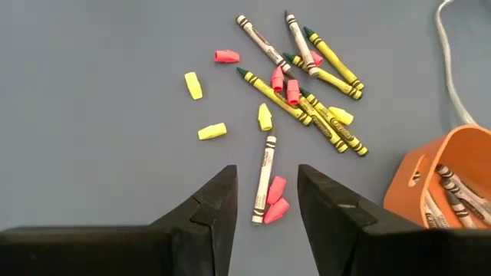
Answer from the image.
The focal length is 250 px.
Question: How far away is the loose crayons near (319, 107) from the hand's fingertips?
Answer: 0.156 m

